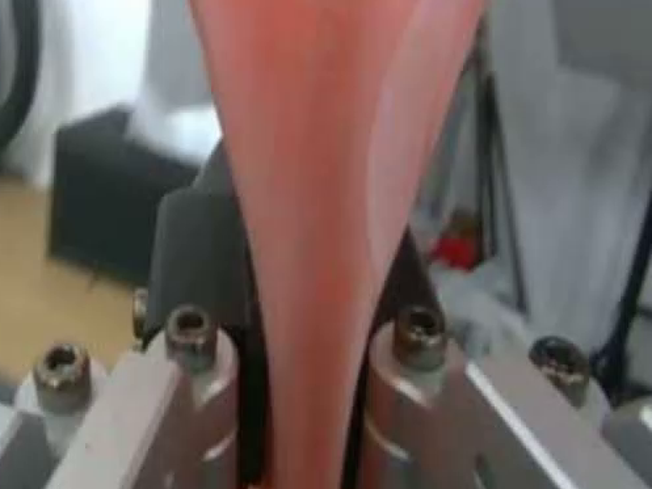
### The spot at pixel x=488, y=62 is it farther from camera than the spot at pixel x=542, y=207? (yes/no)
no

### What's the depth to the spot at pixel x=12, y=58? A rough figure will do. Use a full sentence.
The depth of the spot at pixel x=12, y=58 is 0.6 m.

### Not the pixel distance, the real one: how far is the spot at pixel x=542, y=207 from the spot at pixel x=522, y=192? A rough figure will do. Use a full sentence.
Going straight from the spot at pixel x=542, y=207 to the spot at pixel x=522, y=192 covers 0.1 m.

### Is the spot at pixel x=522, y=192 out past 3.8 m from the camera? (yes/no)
no

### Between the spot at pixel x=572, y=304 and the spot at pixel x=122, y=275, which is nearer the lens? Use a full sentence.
Of the spot at pixel x=122, y=275 and the spot at pixel x=572, y=304, the one in front from the camera's view is the spot at pixel x=122, y=275.

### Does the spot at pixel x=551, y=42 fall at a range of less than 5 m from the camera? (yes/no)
yes

